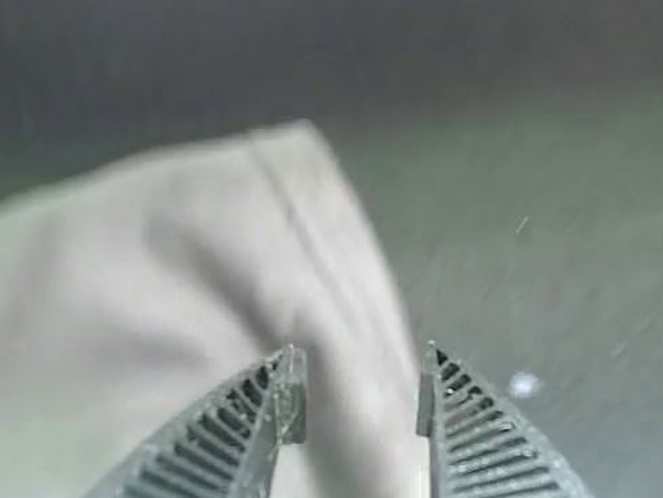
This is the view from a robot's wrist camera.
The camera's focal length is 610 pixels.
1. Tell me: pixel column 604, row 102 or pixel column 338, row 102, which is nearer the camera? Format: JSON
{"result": "pixel column 338, row 102"}
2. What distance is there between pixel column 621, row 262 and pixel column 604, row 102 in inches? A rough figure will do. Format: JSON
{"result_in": 3}
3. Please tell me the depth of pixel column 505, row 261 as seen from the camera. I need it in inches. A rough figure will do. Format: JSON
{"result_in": 8}
